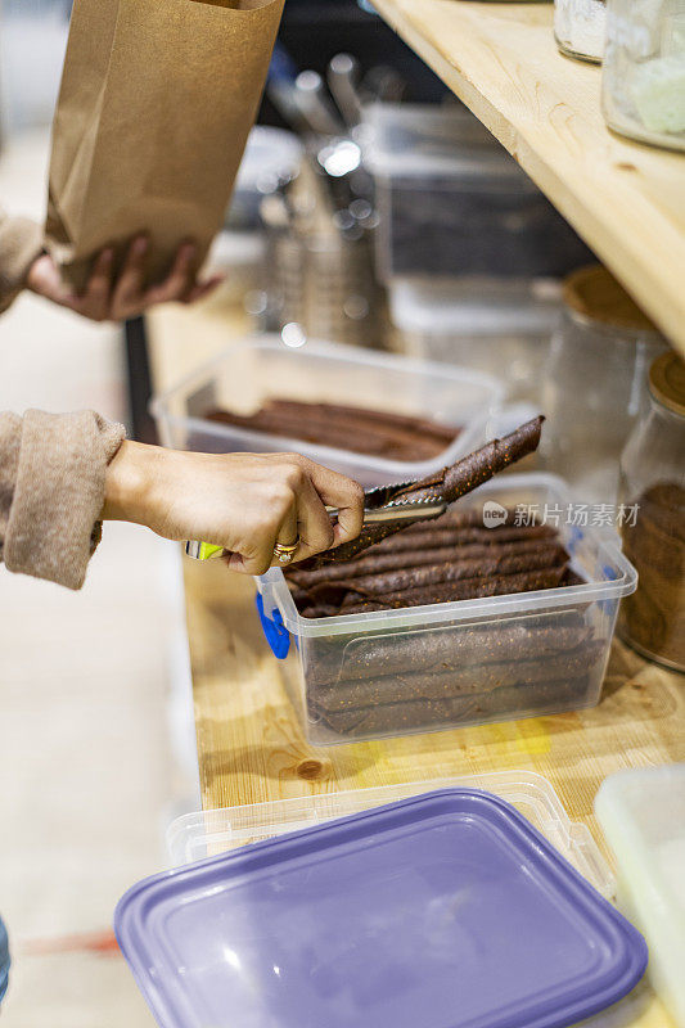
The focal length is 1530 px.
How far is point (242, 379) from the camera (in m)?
1.60
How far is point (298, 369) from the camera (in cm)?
161.4
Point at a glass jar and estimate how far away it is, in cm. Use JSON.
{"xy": [594, 382], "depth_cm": 147.5}
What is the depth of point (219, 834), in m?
1.04
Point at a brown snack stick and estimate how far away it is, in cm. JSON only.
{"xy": [455, 681], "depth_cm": 112.3}
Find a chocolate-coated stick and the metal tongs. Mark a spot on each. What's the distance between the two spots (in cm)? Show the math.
Chocolate-coated stick: at (446, 486), depth ≈ 108.3 cm
Metal tongs: at (373, 515), depth ≈ 107.0 cm
Difference in the image plane ≈ 5.6 cm
Depth difference = 108.3 - 107.0 = 1.3 cm
Total distance = sqrt(difference in the image plane^2 + depth difference^2) = sqrt(5.6^2 + 1.3^2) = 5.7 cm
